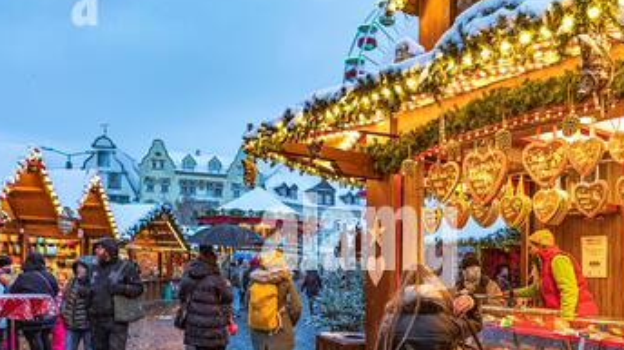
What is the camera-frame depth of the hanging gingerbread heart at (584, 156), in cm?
514.1
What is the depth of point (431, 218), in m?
6.91
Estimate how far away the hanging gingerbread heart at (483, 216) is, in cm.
716.4
